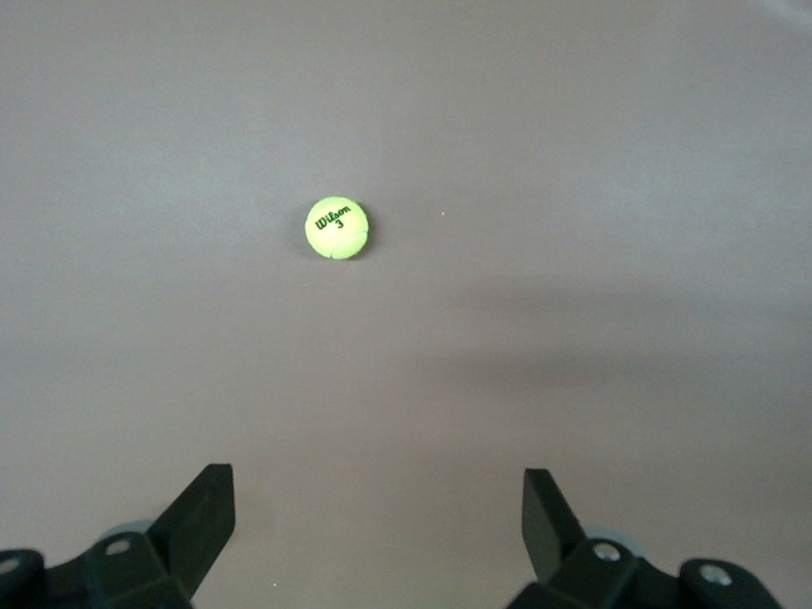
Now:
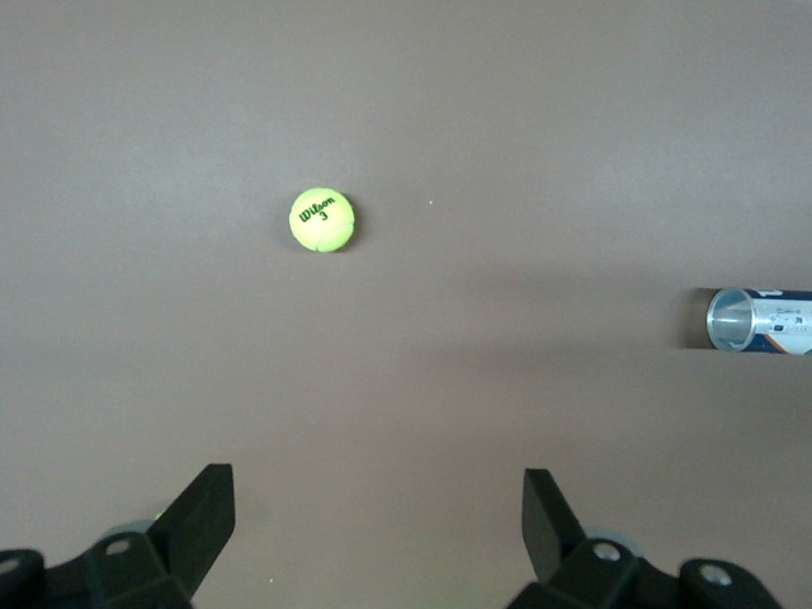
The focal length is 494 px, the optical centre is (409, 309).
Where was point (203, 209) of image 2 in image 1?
[220, 215]
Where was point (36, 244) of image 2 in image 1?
[53, 244]
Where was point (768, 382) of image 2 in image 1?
[769, 397]
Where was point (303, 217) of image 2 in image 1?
[319, 225]
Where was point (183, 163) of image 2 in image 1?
[201, 169]
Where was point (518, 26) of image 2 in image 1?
[532, 45]
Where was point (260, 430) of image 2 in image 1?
[268, 434]
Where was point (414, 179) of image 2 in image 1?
[427, 190]
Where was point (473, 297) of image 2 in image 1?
[482, 307]
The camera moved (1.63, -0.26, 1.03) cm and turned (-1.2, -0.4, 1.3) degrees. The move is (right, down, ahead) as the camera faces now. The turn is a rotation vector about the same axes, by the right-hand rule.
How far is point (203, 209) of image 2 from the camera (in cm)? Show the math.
Match in image 1: (220, 215)
Lens distortion: small
Corrected for the turn = (220, 215) rotated by (1.2, 0.4, -1.3) degrees = (221, 209)
Parallax in x = 221 - 203 = 18 px
Pixels from centre = 221 - 409 = -188 px
Depth = (focal length * move right - pixels from centre * move ahead) / parallax = (494 * 1.63 - (-188) * 1.03) / 18 = (805.22 - (-193.64)) / 18 = 998.86 / 18 = 55.5 cm
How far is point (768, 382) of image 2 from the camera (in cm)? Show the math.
Match in image 1: (769, 397)
Lens distortion: small
Corrected for the turn = (769, 397) rotated by (1.2, 0.4, -1.3) degrees = (775, 379)
Parallax in x = 775 - 768 = 7 px, too small to triangulate
Estimated depth ≈ 61.8 cm
